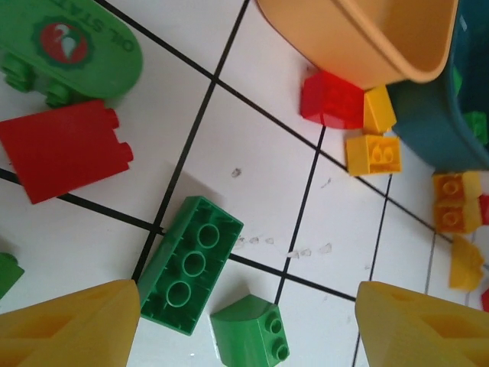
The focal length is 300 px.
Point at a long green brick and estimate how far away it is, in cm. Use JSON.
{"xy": [191, 264], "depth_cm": 16.1}
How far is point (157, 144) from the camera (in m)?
0.170
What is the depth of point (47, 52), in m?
0.116
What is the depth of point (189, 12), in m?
0.185
